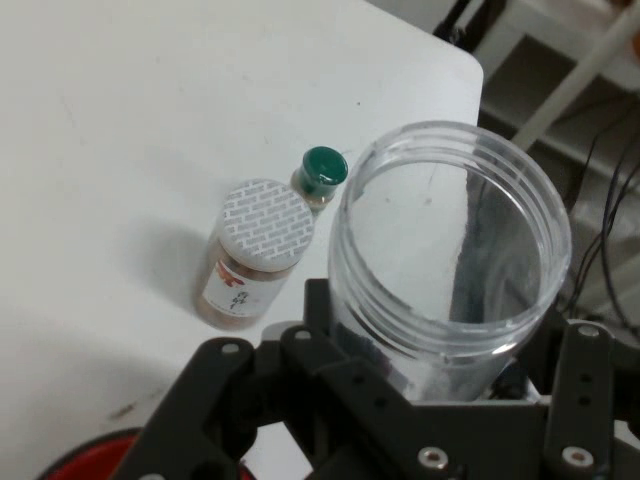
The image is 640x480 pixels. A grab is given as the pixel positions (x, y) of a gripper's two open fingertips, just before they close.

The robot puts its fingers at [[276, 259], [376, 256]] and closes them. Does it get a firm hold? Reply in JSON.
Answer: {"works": false, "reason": "finger_hits_object"}

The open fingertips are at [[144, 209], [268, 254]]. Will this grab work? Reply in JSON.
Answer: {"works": false, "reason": "finger_hits_object"}

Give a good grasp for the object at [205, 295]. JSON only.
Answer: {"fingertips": [[202, 213], [310, 268]]}

